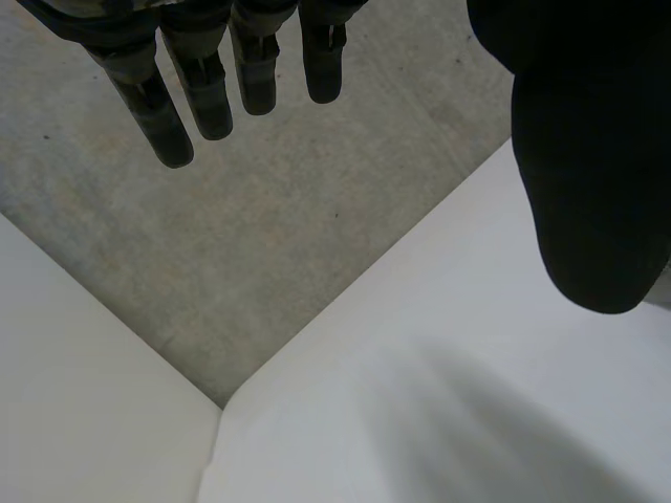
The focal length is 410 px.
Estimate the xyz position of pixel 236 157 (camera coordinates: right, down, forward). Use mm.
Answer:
(-153, -149, 627)

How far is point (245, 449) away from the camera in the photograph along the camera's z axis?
18.93 inches

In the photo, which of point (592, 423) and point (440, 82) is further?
point (440, 82)

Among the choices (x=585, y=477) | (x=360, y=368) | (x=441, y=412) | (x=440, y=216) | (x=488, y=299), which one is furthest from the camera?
(x=440, y=216)

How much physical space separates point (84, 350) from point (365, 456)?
410 millimetres

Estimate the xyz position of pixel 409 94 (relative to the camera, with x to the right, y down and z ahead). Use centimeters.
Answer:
(11.5, -25.4, 65.0)

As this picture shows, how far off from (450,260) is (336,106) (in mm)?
315

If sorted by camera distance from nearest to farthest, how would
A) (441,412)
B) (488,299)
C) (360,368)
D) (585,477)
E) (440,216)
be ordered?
(585,477) → (441,412) → (488,299) → (360,368) → (440,216)

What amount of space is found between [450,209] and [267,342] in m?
0.363

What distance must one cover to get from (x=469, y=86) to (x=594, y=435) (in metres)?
0.590

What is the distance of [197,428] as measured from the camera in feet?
1.927

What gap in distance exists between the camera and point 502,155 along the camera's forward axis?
63.8cm

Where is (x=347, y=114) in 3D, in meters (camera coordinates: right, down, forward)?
(0.017, -0.219, 0.641)

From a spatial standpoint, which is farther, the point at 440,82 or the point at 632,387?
the point at 440,82

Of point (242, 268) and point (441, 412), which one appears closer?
point (441, 412)

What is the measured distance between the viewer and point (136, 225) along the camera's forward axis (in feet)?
2.042

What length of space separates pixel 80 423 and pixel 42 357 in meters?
0.091

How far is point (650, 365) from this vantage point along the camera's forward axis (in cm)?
21.2

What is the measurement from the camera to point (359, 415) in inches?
14.27

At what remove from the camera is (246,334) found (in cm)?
67.6

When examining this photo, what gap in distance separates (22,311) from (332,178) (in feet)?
1.475

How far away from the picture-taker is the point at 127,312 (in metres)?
0.643

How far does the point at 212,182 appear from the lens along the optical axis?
2.060 ft
